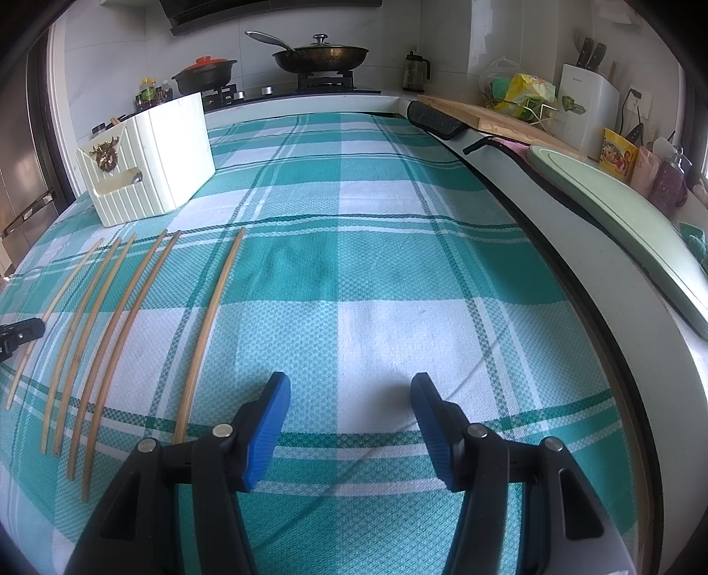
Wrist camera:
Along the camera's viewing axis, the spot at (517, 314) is 15.0 cm out.
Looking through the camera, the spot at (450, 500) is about 8.5 cm away.
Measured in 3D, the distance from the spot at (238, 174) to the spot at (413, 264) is 26.6 cm.
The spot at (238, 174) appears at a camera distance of 30.4 cm.
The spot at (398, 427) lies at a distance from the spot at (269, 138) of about 51.6 cm.
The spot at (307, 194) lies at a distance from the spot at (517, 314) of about 21.4 cm.
